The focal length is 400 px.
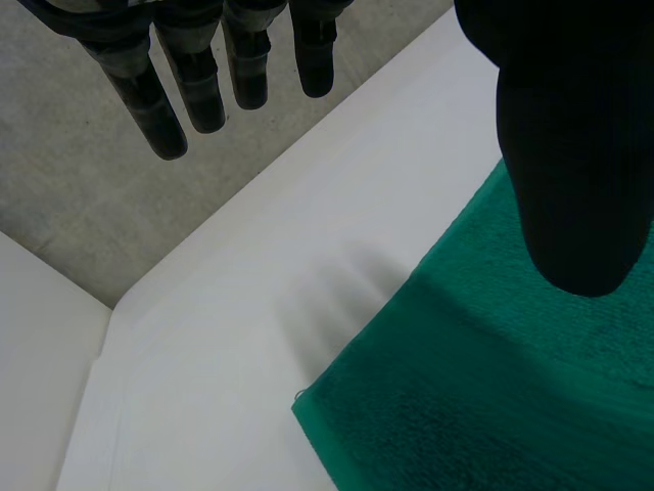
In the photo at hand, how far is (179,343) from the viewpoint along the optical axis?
1.314ft

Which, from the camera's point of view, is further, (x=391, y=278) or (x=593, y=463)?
(x=391, y=278)

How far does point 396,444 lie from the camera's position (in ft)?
0.608

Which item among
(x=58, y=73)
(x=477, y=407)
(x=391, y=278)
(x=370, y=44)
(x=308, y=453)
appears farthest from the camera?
(x=370, y=44)

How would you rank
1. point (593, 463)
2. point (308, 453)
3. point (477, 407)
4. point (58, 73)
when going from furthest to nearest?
point (58, 73) > point (308, 453) > point (477, 407) > point (593, 463)

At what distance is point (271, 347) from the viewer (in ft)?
0.988

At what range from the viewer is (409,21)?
675 millimetres

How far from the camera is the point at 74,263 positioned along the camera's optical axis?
63.3 cm

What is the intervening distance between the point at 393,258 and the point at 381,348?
0.253 feet

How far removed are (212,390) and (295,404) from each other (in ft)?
0.314

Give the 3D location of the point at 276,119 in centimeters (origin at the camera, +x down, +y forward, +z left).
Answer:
(-21.3, 65.9, 8.5)

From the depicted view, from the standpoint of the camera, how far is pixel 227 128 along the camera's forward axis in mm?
637

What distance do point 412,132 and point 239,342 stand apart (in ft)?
0.881

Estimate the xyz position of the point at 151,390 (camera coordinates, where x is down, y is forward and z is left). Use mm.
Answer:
(130, 367, 162)

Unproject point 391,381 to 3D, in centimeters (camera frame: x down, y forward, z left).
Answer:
(6.8, 20.7, -3.3)

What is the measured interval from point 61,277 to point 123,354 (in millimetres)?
229

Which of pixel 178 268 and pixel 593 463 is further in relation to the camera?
pixel 178 268

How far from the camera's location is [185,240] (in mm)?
662

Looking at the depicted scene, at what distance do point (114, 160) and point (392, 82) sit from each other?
0.429 meters

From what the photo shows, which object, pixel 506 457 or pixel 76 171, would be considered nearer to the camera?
pixel 506 457

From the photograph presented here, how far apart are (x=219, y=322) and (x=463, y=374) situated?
0.875 feet

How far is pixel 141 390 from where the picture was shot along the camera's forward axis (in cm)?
38.0

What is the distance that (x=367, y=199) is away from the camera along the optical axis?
371mm
